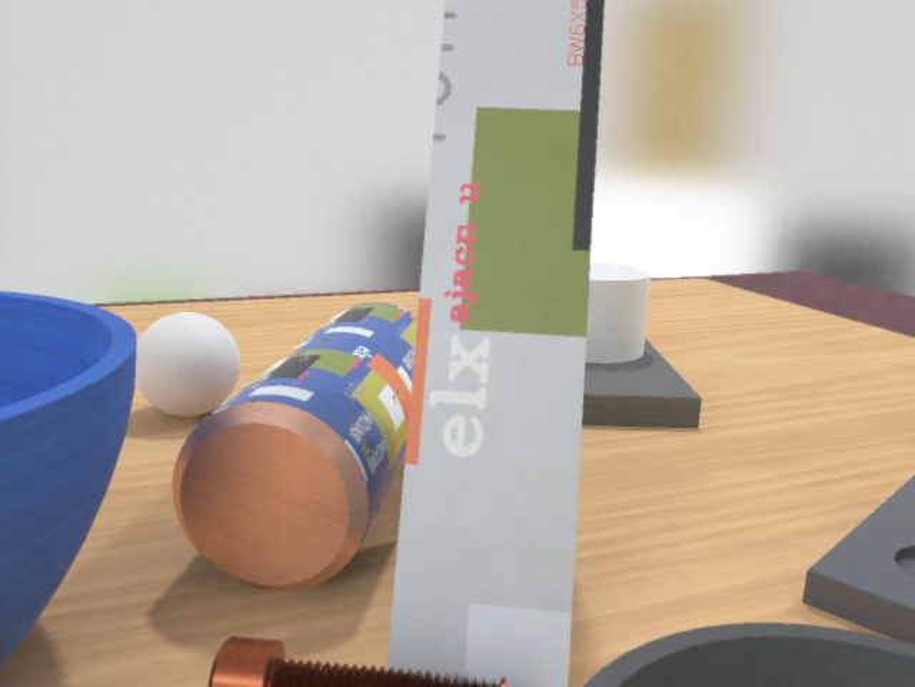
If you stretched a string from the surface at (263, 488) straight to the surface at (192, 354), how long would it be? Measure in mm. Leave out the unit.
134

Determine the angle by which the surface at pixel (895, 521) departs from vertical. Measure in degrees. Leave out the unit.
90

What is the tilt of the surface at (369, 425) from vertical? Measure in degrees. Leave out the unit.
35

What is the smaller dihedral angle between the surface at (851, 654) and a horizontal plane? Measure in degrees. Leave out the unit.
69

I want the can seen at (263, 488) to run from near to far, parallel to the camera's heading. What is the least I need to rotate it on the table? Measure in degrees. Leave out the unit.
7

